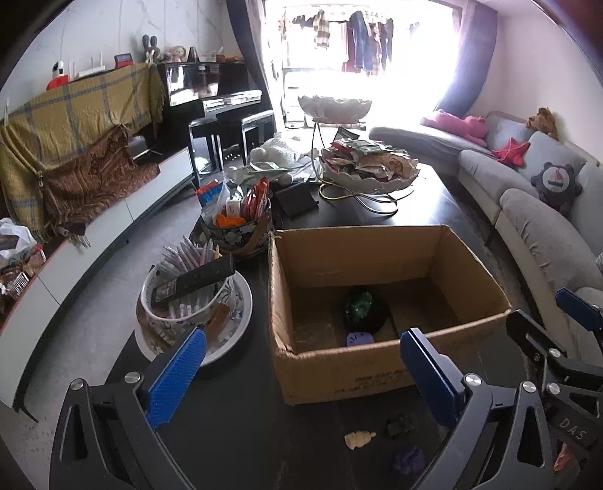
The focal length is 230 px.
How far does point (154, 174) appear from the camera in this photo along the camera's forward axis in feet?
3.715

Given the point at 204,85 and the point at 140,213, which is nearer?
the point at 140,213

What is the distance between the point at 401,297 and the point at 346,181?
0.322 metres

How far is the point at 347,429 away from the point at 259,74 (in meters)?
2.926

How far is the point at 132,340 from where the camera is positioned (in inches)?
12.15

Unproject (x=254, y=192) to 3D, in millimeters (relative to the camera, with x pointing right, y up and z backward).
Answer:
(-86, 128, -409)

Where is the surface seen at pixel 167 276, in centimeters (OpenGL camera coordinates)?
(-22.1, -2.4, -33.7)

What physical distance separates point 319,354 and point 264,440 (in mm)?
175

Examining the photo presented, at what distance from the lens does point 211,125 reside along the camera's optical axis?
5.651ft

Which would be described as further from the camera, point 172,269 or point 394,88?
point 394,88

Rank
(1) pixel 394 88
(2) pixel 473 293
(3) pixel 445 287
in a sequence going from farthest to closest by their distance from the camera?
(1) pixel 394 88
(3) pixel 445 287
(2) pixel 473 293

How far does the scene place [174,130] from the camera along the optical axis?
4.301 ft

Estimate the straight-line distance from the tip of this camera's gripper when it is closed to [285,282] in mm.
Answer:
136

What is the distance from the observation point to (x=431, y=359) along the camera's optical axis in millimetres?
75

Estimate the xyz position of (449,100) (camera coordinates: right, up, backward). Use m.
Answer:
(1.680, 1.848, -1.760)

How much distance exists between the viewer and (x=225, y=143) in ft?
6.119

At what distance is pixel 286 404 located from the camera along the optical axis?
0.827ft

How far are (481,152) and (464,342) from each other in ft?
6.617

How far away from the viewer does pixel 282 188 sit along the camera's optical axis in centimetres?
61.4

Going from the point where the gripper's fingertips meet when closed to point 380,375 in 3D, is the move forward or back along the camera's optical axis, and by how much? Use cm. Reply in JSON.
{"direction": "forward", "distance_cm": 6.5}

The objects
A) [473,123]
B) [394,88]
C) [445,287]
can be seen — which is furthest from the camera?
[394,88]

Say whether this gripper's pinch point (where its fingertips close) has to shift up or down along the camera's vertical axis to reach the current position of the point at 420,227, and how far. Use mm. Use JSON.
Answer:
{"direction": "up", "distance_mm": 77}

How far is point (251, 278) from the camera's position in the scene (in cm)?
41.1

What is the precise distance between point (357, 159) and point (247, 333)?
487mm

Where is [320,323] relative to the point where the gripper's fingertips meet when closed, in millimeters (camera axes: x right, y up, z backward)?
(26, -52, -188)

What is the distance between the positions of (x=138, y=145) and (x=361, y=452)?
193.0cm

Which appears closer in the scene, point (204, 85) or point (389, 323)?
point (389, 323)
